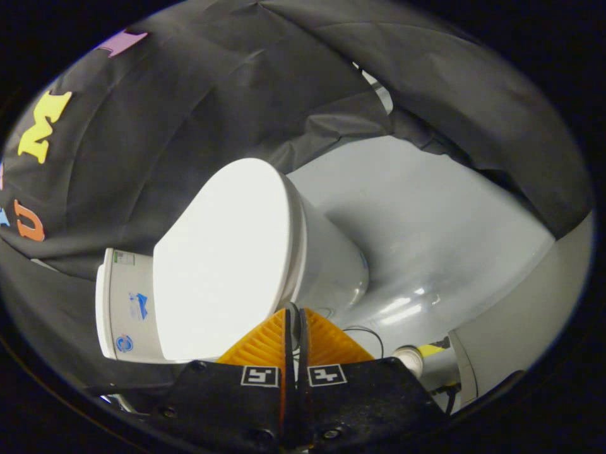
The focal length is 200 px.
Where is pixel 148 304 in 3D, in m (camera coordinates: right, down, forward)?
(-0.405, 0.234, 0.376)

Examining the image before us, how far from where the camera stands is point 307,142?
887 mm

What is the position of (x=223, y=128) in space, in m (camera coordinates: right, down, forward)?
(-0.338, -0.491, 0.727)

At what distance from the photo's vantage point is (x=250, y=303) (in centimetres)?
19.2

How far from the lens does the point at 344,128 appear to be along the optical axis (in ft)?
2.555

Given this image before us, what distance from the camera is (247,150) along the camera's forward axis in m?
0.877

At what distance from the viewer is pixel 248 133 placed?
0.800 metres

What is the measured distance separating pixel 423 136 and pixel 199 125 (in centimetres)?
86.2

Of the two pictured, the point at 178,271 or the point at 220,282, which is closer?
the point at 220,282

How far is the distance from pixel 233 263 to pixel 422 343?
21.02 inches

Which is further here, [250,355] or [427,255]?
[427,255]

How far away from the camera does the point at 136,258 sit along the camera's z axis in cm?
44.6

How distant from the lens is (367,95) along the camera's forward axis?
648mm

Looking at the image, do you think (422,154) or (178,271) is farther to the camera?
(422,154)

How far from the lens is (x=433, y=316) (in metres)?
0.403

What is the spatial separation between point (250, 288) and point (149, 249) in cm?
130.4

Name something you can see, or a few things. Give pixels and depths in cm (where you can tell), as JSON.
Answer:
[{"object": "toilet lid", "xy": [223, 259], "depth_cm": 24.9}, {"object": "bowl", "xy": [330, 265]}, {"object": "floor", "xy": [440, 239], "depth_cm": 47.6}, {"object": "tank", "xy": [128, 309]}]

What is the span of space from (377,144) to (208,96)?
2.381 ft
